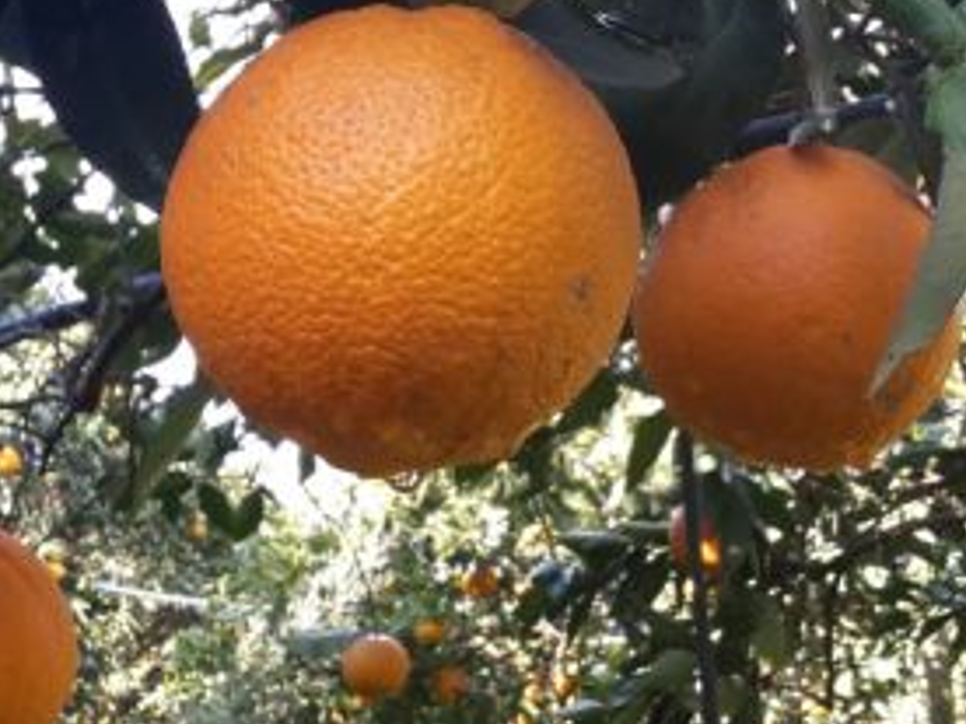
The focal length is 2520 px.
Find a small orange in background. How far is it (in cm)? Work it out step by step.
Pixel: (792, 309)
Opposite edges: (785, 148), (796, 466)
Apparent span = sqrt((796 - 785)^2 + (466 - 148)^2) = 318 px
Actual span ≈ 6.5 cm
Distance = focal length * actual span / apparent span = 2520 * 6.5 / 318 = 51.5 cm
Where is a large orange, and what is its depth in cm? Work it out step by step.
Pixel: (404, 239)
Opposite edges: (169, 299), (631, 176)
Apparent span = sqrt((631 - 169)^2 + (299 - 176)^2) = 478 px
Actual span ≈ 9.0 cm
Distance = focal length * actual span / apparent span = 2520 * 9.0 / 478 = 47.4 cm
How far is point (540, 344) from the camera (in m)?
0.480
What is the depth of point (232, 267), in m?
0.481
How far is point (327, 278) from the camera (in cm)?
47.3
